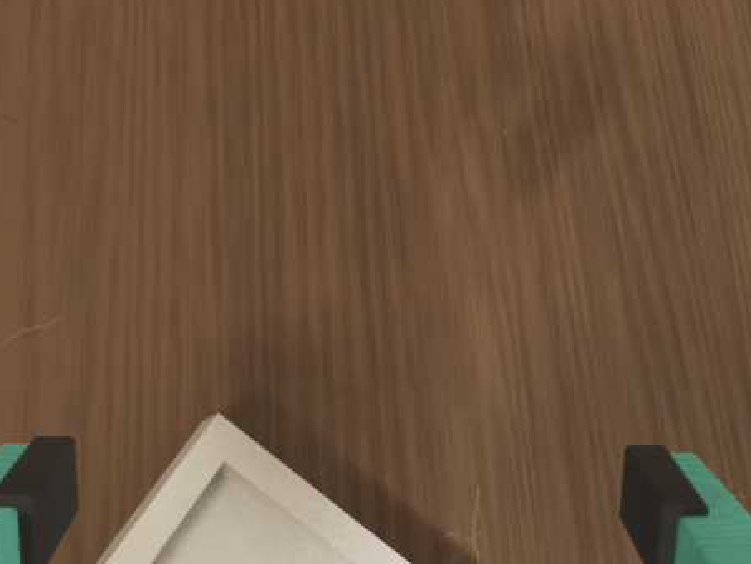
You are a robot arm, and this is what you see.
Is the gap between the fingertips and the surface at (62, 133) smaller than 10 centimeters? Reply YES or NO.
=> NO
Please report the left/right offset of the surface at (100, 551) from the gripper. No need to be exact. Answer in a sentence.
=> Relative to the jaws, the side-to-side position of the surface at (100, 551) is 6 centimeters to the left.
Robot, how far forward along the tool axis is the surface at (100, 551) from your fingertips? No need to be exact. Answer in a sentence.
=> The approach-axis offset between the TCP and the surface at (100, 551) is 5 centimeters.
